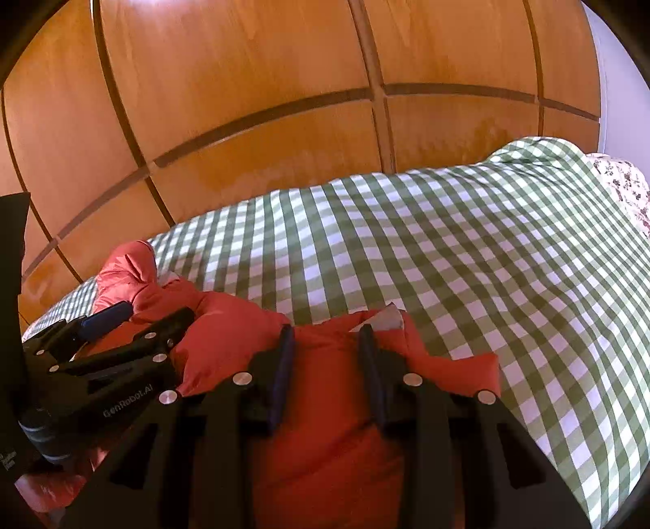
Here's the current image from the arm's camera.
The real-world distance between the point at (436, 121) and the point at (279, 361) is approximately 416 mm.
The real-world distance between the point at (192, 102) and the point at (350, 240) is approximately 300 mm.
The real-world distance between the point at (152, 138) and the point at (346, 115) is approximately 297 mm.
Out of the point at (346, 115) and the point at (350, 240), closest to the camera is the point at (350, 240).
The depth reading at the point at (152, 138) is 280 mm.
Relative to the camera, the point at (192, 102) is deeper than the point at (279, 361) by 170 mm.
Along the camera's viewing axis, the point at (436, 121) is 330 mm out.
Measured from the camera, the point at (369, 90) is 296 mm away.
